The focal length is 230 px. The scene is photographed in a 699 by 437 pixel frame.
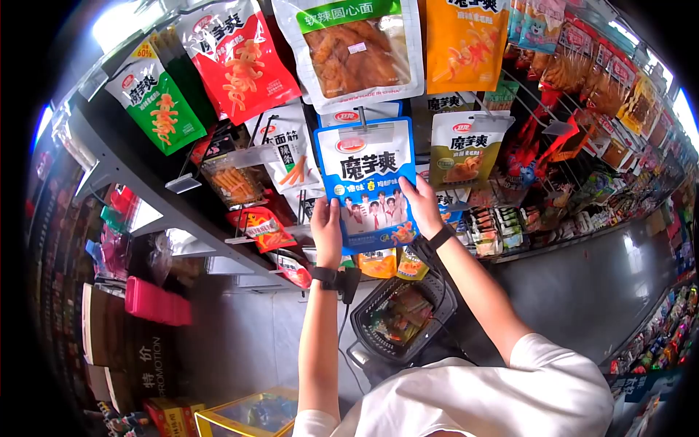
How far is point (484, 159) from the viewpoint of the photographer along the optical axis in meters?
0.46

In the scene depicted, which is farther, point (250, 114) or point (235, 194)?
point (235, 194)

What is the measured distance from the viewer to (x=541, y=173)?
0.59 m

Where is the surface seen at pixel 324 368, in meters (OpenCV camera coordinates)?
(-0.074, 0.219, 0.299)

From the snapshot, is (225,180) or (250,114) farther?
(225,180)

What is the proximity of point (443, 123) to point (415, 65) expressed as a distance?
136 millimetres

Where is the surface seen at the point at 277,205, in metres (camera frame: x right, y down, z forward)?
(-0.330, -0.082, 0.737)

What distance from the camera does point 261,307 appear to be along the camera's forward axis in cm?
154.1

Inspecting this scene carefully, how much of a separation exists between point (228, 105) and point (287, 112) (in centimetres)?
13.6

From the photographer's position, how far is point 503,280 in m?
1.44

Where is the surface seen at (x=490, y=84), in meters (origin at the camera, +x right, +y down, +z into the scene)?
(0.223, -0.271, 0.311)

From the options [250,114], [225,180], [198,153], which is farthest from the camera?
[225,180]

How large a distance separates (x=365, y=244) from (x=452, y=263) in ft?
0.59

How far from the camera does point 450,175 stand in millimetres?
506

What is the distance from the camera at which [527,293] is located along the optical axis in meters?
1.34

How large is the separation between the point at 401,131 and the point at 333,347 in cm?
39.2

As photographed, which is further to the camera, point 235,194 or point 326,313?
point 235,194

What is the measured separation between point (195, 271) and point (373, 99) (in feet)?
7.19

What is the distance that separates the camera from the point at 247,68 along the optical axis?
245mm

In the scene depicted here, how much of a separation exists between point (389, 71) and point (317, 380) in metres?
0.48

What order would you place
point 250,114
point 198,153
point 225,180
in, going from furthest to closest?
point 225,180, point 198,153, point 250,114

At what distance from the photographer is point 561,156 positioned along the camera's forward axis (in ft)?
2.09

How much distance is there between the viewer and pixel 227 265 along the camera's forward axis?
115.1 cm
